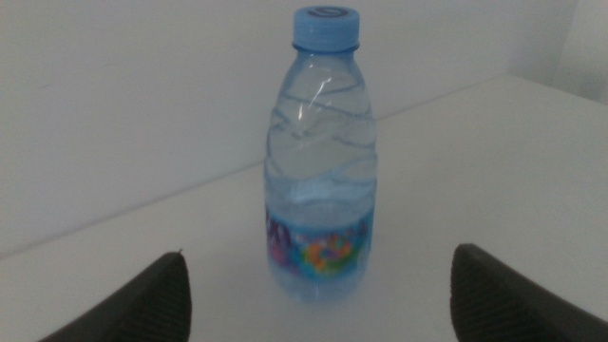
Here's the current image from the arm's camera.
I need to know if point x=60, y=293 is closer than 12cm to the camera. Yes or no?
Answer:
No
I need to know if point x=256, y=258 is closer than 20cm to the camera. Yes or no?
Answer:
No
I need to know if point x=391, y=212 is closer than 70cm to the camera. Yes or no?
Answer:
Yes
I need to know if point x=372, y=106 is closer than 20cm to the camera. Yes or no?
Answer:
No
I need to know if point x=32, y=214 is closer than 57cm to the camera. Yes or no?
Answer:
Yes
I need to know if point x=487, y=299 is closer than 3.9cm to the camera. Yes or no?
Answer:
No
